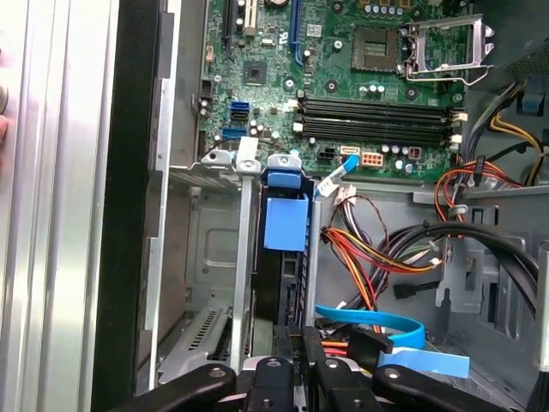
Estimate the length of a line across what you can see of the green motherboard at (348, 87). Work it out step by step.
Physical span: about 24.4 cm
Edge pixels: (202, 82), (463, 91)
Span in pixels = sqrt((463 - 202)^2 + (91 - 82)^2) = 261 px
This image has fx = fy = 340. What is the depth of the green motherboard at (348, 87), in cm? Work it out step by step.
Distance = focal length * physical span / span in pixels = 340 * 24.4 / 261 = 31.8 cm
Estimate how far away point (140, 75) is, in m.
0.157
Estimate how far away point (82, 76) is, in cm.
32.7
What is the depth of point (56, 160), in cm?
32.7
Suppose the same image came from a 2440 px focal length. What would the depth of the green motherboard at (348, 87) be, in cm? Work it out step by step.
Distance = focal length * physical span / span in pixels = 2440 * 24.4 / 261 = 228.1 cm
